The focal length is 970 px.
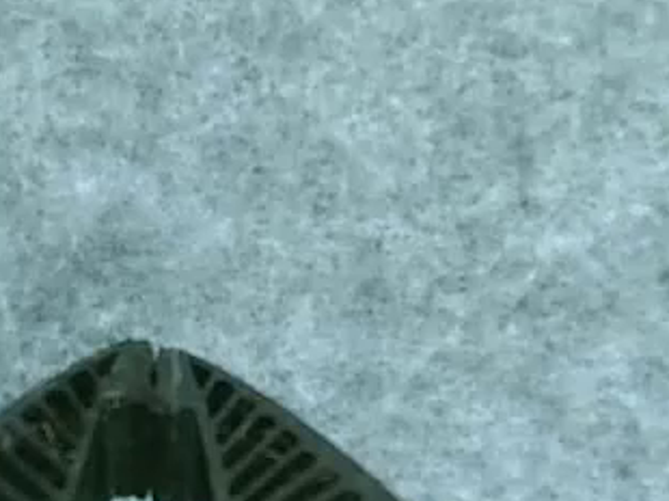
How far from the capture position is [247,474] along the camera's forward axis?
0.343 feet

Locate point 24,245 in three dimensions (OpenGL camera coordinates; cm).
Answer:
(-4.4, 0.1, -13.5)

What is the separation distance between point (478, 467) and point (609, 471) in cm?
1.8

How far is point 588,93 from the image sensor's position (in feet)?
0.48

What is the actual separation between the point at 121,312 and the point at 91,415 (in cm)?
2.9

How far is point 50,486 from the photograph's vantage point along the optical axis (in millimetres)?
97

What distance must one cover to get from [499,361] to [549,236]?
0.76 inches

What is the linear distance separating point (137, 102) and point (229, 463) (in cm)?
5.7

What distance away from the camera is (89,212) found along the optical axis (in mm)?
137

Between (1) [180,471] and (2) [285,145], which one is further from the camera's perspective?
(2) [285,145]

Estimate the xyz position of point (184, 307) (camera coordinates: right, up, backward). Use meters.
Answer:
(-0.021, -0.008, -0.137)

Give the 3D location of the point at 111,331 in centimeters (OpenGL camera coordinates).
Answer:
(-3.2, -1.2, -13.6)

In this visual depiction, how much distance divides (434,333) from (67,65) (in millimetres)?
66

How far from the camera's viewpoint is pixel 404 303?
0.464 feet

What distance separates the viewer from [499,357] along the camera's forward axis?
0.14 m

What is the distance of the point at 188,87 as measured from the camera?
14.0 cm

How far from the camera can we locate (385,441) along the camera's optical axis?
13.9cm

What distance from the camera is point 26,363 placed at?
0.13 m

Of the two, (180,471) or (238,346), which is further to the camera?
(238,346)
